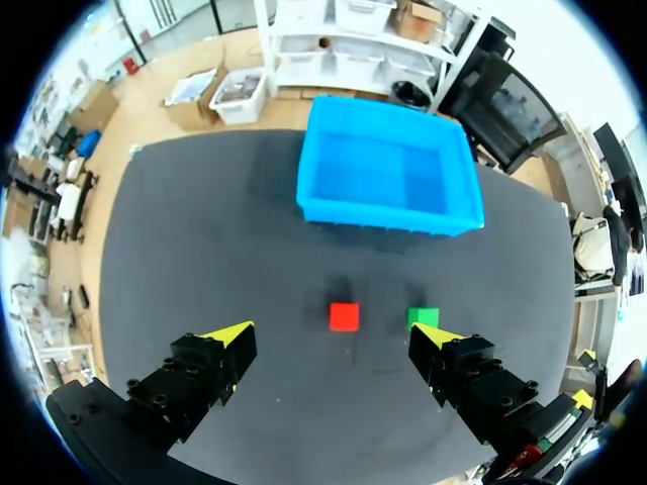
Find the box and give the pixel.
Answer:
(389, 212)

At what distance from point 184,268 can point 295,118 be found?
123.4cm

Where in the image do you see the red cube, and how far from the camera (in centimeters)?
[344, 316], 22.8 centimeters

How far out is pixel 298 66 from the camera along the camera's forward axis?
927mm

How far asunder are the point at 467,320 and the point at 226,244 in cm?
36.5

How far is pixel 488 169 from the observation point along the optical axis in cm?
32.6

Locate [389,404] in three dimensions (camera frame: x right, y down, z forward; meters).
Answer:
(0.081, 0.223, 0.235)

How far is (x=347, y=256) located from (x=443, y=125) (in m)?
0.243

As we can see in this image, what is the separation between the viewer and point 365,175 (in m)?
0.293

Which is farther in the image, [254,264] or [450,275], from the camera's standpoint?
[450,275]

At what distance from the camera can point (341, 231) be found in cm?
27.4

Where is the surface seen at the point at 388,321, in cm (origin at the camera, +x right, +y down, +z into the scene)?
(7.2, 9.6, 25.8)

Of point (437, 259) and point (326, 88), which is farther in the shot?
point (326, 88)

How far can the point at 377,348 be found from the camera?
250 mm

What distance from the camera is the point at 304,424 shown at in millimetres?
220

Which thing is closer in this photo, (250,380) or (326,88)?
(250,380)

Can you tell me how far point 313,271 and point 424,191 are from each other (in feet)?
0.658

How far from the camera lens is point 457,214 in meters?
0.267

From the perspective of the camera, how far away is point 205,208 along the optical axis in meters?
0.263
